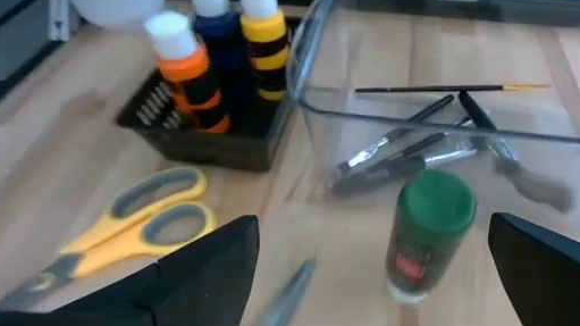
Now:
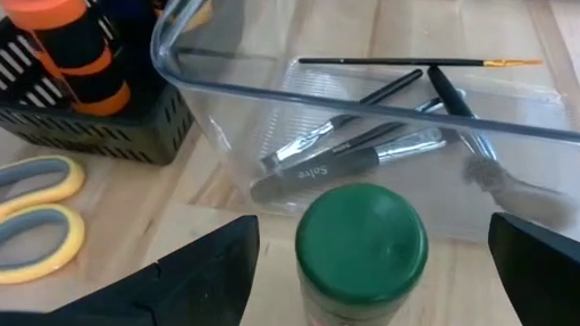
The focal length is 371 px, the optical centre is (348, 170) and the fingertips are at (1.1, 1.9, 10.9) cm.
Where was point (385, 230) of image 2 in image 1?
[452, 197]
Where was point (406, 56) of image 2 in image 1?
[440, 83]
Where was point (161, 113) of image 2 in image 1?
[268, 134]
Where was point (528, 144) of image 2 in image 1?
[538, 146]
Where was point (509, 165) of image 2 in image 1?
[526, 163]
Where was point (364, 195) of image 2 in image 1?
[439, 178]
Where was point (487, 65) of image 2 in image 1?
[506, 89]
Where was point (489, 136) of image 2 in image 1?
[512, 142]
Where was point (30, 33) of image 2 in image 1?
[174, 83]
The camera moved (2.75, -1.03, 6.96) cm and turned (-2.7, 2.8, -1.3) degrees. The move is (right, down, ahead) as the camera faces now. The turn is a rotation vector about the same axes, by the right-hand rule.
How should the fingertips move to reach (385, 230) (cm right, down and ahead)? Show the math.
In image 1: (452, 197)
Lens distortion: small
With the camera's turn undone = (452, 197) rotated by (2.7, -2.8, 1.3) degrees = (432, 181)
Disparity in y = 181 − 230 = -49 px
Pixels from centre = 181 − 170 = 11 px
Depth = (focal length × move down − pixels from centre × move ahead) ÷ disparity = (371 × (-1.03) − 11 × 6.96) ÷ (-49) = (-382.13 − 76.56) ÷ (-49) = -458.69 ÷ (-49) = 9.4 cm
Right of the camera = (x − centre x) × depth ÷ focal length = (385 − 348) × 9.4 ÷ 371 = 0.9 cm
Down from the camera = (y − centre y) × depth ÷ focal length = (230 − 170) × 9.4 ÷ 371 = 1.5 cm
From the fingertips = (right, down, depth) − fingertips = (0.9, 1.5, 9.4) − (1.1, 1.9, 10.9) = (-0.2, -0.4, -1.5) cm
Between the fingers? yes
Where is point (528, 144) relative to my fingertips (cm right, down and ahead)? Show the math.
In image 1: (538, 146)
Lens distortion: small, but the point shifts too little to triangulate reliably
Estimated depth ≈ 12.1 cm
Right of the camera = (x − centre x) × depth ÷ focal length = (528 − 348) × 12.1 ÷ 371 = 5.9 cm
Down from the camera = (y − centre y) × depth ÷ focal length = (144 − 170) × 12.1 ÷ 371 = -0.8 cm
From the fingertips = (right, down, depth) − fingertips = (5.9, -0.8, 12.1) − (1.1, 1.9, 10.9) = (4.8, -2.7, 1.2) cm
Between the fingers? no
